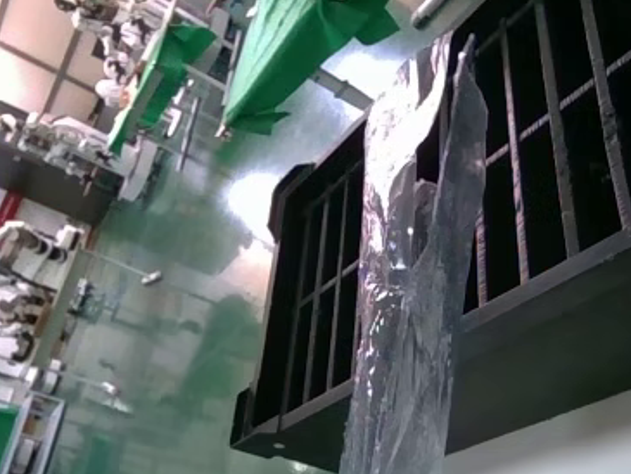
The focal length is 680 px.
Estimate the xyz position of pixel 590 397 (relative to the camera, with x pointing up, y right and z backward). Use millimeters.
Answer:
(-120, 208, -496)

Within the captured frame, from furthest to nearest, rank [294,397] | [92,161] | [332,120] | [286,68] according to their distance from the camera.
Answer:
[92,161] → [332,120] → [286,68] → [294,397]

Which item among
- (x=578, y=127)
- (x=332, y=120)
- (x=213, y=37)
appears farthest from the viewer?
(x=213, y=37)

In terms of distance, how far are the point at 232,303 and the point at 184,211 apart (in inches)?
80.71

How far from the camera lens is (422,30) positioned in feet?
9.528

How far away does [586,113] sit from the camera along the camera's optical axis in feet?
1.585

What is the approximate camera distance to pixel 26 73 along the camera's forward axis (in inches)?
327.28

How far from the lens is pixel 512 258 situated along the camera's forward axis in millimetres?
487

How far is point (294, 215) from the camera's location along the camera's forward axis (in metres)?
0.791

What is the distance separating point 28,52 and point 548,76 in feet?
28.329

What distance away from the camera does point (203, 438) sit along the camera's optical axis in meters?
3.357

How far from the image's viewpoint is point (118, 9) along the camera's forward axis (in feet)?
19.663

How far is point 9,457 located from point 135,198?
298.7 centimetres

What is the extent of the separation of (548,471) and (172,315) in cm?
439.4

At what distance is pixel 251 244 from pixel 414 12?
5.084 ft

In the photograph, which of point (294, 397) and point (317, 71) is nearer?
point (294, 397)

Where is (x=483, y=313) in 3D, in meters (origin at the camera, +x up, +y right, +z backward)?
(-0.050, 0.109, -0.436)

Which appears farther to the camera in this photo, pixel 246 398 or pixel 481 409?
pixel 246 398

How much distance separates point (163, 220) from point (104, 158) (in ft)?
3.604

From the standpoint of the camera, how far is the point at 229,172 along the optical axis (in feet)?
16.285

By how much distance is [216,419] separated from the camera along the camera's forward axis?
10.841 ft

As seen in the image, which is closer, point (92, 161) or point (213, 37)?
point (213, 37)

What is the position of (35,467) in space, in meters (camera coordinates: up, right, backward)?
(-2.163, -2.625, -6.229)
